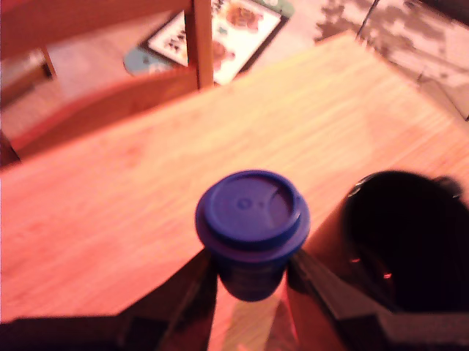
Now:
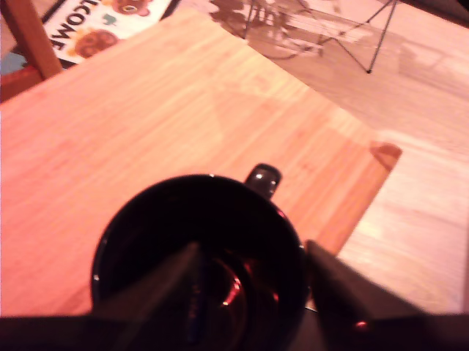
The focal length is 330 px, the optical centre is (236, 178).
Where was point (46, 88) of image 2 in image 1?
[233, 86]
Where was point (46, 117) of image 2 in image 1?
[233, 108]
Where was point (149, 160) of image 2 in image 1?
[310, 158]
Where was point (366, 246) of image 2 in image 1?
hidden
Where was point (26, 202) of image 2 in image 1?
[218, 170]
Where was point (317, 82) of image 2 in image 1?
hidden
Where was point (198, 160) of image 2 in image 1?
[350, 166]
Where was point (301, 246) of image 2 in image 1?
moved
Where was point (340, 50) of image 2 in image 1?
[439, 92]
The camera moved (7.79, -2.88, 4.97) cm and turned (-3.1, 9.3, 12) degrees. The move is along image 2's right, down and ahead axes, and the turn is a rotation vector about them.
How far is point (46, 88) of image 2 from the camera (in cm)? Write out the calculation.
Same point in image 1: (233, 86)
Lens distortion: small
With the camera's turn undone = (233, 86) rotated by (3.1, -9.3, -12) degrees = (157, 73)
Disparity in x = 157 - 46 = 111 px
Pixels from centre = 157 - 236 = -79 px
Depth = (focal length × move right - pixels from centre × move ahead) / disparity = (330 × 7.79 - (-79) × 4.97) / 111 = (2570.7 - (-392.63)) / 111 = 2963.33 / 111 = 26.7 cm
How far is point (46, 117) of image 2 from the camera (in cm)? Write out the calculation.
Same point in image 1: (233, 108)
Lens distortion: small
With the camera's turn undone = (233, 108) rotated by (3.1, -9.3, -12) degrees = (162, 96)
Disparity in x = 162 - 46 = 116 px
Pixels from centre = 162 - 236 = -74 px
Depth = (focal length × move right - pixels from centre × move ahead) / disparity = (330 × 7.79 - (-74) × 4.97) / 116 = (2570.7 - (-367.78)) / 116 = 2938.48 / 116 = 25.3 cm
